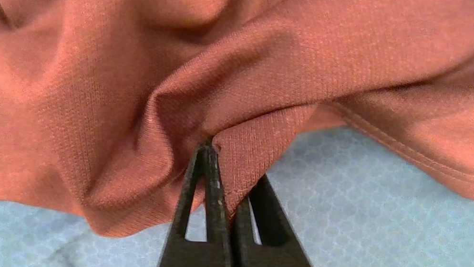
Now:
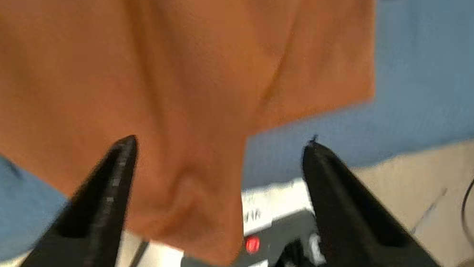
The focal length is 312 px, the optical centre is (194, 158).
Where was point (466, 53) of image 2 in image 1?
out of view
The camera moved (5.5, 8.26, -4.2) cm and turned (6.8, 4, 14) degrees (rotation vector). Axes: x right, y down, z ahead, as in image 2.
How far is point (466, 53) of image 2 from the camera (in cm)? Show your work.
In image 1: out of view, so can't triangulate
Depth by eye ≈ 23.9 cm
